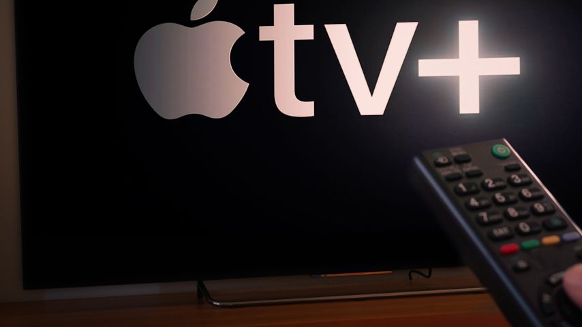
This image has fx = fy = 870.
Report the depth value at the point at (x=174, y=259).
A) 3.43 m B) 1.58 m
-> B
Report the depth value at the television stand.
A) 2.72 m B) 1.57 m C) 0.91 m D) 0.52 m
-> B
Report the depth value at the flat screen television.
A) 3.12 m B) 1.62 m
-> B
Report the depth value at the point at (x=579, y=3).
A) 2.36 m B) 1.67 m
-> B
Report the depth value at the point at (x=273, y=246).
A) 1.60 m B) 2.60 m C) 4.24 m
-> A
